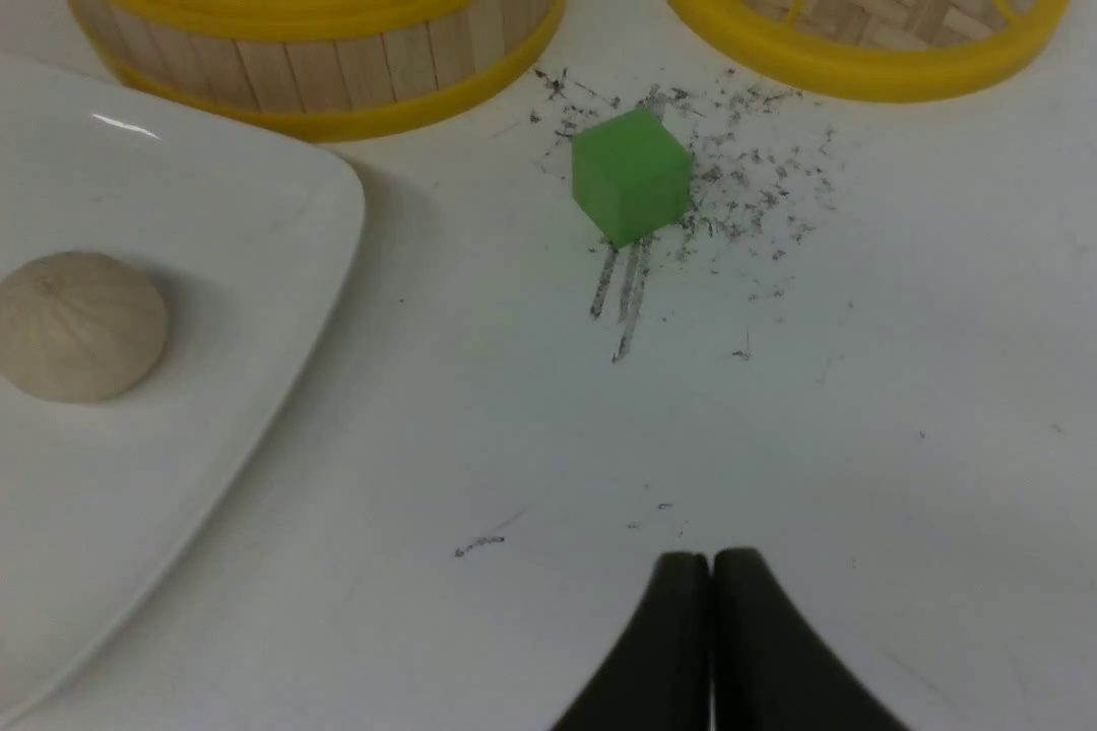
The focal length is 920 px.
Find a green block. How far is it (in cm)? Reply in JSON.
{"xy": [630, 158], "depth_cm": 34.9}
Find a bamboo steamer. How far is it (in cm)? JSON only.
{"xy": [327, 69], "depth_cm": 35.6}
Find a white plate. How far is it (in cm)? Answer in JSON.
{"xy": [142, 181], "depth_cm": 36.0}
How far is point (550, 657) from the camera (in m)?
0.28
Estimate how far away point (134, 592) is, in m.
0.27
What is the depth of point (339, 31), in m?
0.34
